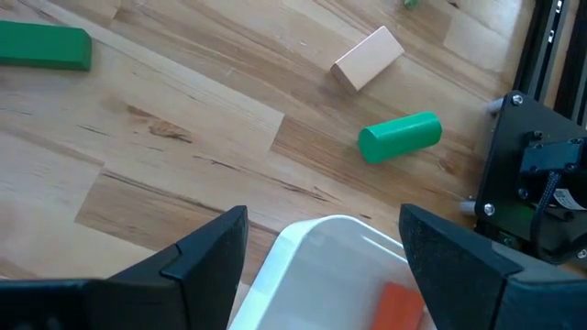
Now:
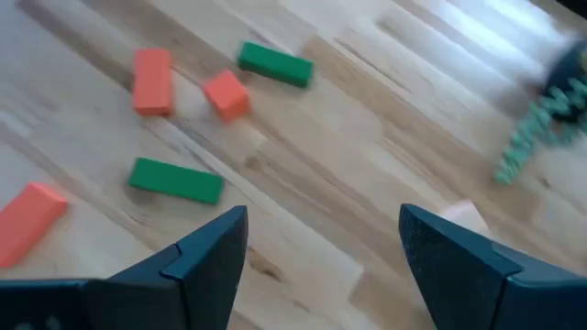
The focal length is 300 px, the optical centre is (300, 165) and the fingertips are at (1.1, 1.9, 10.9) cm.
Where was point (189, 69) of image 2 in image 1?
out of view
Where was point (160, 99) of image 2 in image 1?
out of view
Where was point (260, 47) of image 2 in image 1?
out of view
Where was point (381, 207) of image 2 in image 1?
[290, 46]
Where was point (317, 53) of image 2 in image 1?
out of view
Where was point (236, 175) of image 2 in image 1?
[105, 31]
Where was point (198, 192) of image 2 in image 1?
[59, 53]
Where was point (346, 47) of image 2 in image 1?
out of view
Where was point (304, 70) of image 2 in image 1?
out of view
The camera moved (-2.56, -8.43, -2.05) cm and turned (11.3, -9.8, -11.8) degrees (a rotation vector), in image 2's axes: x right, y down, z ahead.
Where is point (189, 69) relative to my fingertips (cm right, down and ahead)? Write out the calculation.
Same point in image 1: out of view, so can't triangulate
Depth by eye ≈ 29.9 cm
Right of the camera = (x - centre x) × depth / focal length = (189 - 300) × 29.9 / 300 = -11.1 cm
Down from the camera = (y - centre y) × depth / focal length = (69 - 165) × 29.9 / 300 = -9.6 cm
Offset = (right, down, depth) - fingertips = (-11.1, -9.6, 29.9) - (1.1, 1.9, 10.9) = (-12.2, -11.5, 19.0) cm
Between the fingers? no
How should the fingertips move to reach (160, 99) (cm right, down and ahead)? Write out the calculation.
Same point in image 1: out of view, so can't triangulate
Depth by eye ≈ 27.1 cm
Right of the camera = (x - centre x) × depth / focal length = (160 - 300) × 27.1 / 300 = -12.6 cm
Down from the camera = (y - centre y) × depth / focal length = (99 - 165) × 27.1 / 300 = -6.0 cm
Offset = (right, down, depth) - fingertips = (-12.6, -6.0, 27.1) - (1.1, 1.9, 10.9) = (-13.7, -7.9, 16.2) cm
Between the fingers? no
